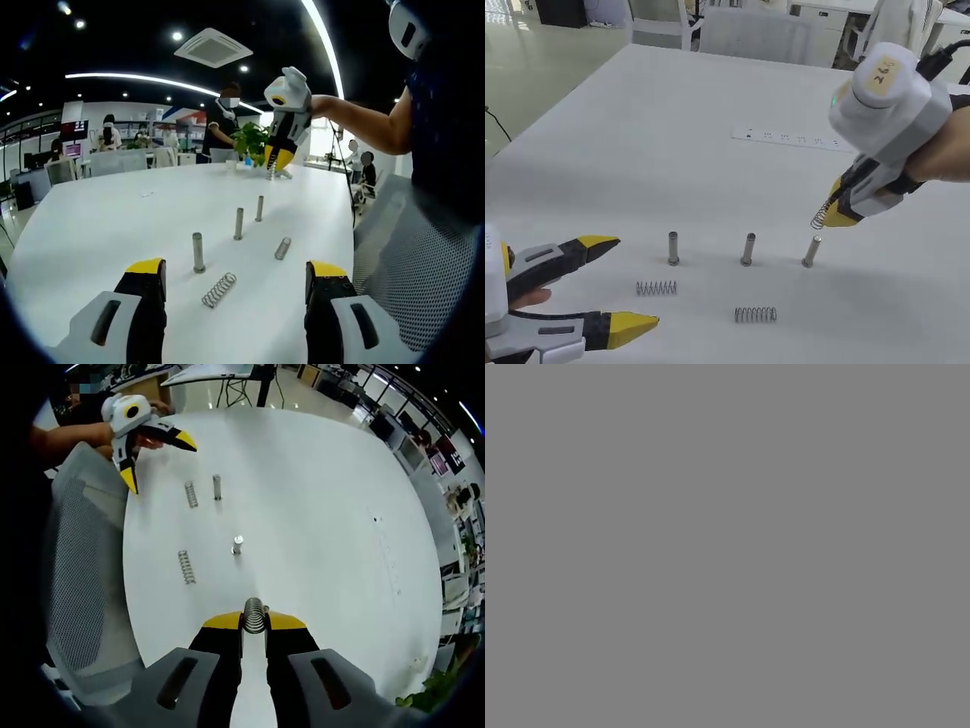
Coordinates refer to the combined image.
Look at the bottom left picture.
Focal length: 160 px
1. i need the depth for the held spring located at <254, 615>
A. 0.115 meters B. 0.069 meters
A. 0.115 meters
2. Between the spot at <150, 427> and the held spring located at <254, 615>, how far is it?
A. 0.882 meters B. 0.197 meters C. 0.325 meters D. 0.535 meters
C. 0.325 meters
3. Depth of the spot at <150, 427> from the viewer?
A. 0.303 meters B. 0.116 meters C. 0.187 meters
C. 0.187 meters
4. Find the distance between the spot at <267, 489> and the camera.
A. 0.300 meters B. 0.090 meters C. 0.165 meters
A. 0.300 meters
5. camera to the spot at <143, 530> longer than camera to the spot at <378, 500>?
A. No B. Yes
A. No
